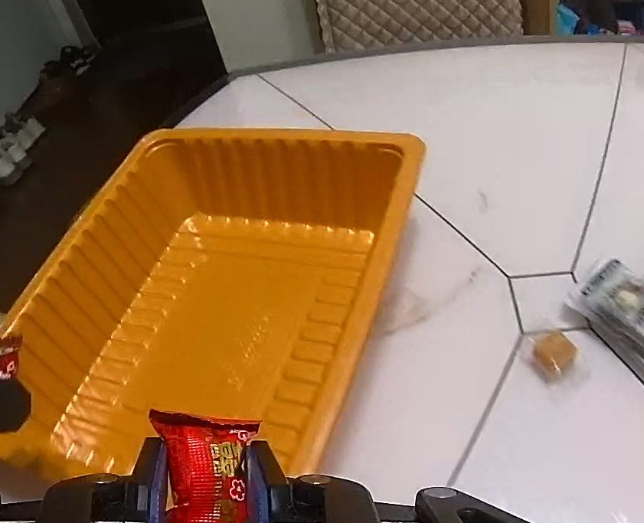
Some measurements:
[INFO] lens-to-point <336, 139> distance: 379 millimeters
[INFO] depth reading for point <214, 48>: 2567 millimeters
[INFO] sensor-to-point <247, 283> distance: 389 millimeters
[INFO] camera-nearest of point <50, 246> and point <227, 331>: Point <227, 331>
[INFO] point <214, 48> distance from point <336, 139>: 2432 millimeters
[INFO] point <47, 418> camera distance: 320 millimeters
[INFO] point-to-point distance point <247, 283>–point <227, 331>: 42 millimeters
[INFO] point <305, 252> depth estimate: 402 millimeters
